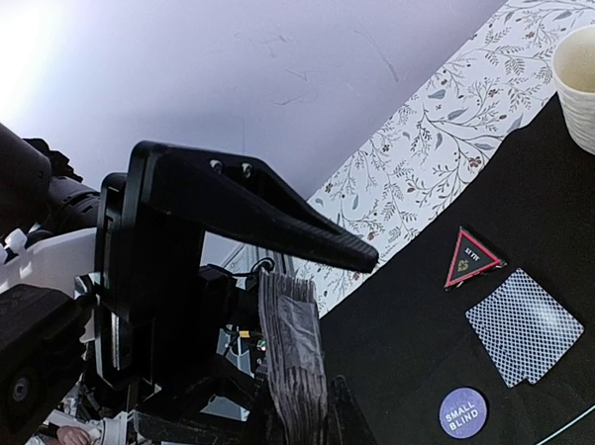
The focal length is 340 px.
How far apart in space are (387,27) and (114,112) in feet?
1.580

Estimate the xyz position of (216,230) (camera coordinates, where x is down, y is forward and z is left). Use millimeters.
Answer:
(3, 105, 26)

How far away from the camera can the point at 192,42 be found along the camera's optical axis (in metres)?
0.453

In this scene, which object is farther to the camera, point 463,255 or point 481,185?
point 481,185

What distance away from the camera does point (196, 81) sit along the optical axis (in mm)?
497

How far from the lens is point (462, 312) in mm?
291

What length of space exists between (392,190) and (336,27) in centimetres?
27.2

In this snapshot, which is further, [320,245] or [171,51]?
[171,51]

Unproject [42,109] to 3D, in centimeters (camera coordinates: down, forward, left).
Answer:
(-20.4, 46.9, 46.7)

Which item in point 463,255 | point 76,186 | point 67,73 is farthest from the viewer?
point 67,73

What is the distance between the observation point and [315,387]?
80mm

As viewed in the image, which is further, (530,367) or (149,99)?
(149,99)

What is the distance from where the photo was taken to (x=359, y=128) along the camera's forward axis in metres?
0.591

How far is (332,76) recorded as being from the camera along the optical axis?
20.55 inches

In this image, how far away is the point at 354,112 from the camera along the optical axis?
1.868ft

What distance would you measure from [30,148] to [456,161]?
40.9cm

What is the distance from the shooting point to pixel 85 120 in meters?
0.503

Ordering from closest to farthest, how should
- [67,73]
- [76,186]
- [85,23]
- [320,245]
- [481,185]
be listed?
[320,245] → [76,186] → [481,185] → [85,23] → [67,73]

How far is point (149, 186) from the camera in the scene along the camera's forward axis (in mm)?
104

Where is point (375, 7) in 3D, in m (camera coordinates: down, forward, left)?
(-0.337, 0.446, -0.122)

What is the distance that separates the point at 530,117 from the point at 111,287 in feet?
1.345

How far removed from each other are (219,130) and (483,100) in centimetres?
42.1
